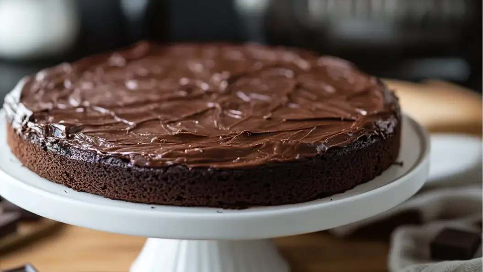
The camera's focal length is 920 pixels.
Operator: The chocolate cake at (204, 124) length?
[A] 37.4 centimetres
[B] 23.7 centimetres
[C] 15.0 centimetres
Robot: B
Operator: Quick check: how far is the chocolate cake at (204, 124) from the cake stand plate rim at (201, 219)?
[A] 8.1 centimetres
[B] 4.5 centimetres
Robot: A
